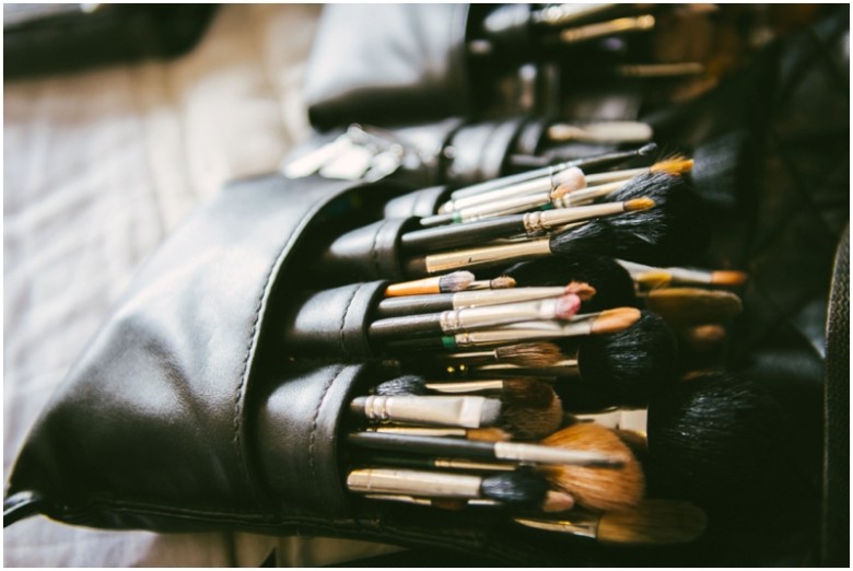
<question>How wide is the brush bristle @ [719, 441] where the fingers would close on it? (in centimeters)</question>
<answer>4.7 cm</answer>
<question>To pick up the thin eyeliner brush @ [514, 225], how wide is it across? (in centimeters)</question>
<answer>0.8 cm</answer>
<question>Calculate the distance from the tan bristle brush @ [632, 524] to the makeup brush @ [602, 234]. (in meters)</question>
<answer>0.105 m</answer>
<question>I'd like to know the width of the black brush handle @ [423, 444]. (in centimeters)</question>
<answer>0.6 cm</answer>
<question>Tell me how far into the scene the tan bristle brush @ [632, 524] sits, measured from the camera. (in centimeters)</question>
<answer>35.0 cm</answer>
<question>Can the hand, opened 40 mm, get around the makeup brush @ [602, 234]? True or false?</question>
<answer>true</answer>
